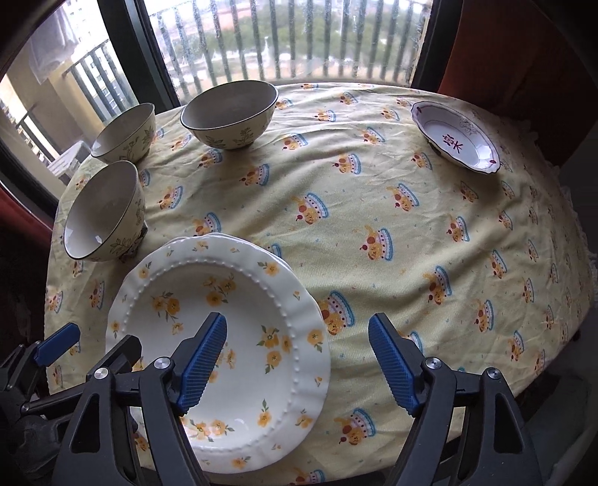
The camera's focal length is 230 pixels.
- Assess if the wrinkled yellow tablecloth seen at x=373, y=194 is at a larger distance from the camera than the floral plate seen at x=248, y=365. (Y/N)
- Y
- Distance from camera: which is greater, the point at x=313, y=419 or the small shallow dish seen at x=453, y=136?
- the small shallow dish seen at x=453, y=136
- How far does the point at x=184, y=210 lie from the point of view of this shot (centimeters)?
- 25.0 cm
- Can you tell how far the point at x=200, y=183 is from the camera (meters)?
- 0.264 m
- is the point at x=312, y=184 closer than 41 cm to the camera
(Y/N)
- Y
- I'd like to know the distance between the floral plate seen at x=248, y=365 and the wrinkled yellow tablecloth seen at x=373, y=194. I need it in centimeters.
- 22.4 cm
